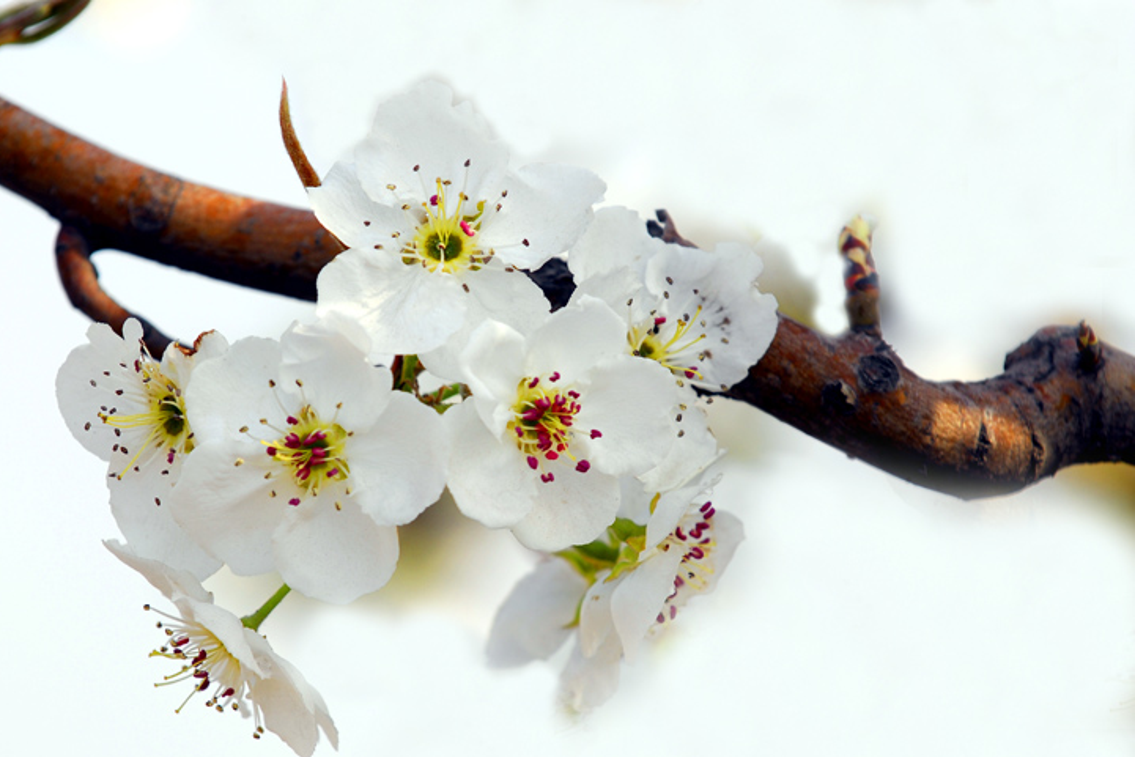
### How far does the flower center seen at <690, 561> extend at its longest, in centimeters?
1.5 centimeters

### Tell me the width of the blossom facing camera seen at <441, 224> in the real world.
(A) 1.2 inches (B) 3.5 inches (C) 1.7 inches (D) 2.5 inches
A

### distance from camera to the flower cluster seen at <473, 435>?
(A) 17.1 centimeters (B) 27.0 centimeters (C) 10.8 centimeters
C

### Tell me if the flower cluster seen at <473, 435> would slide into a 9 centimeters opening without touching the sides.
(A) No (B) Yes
B

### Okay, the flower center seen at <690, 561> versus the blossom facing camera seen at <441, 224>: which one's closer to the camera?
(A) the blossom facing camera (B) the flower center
A

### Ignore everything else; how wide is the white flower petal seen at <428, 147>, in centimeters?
1.5 centimeters

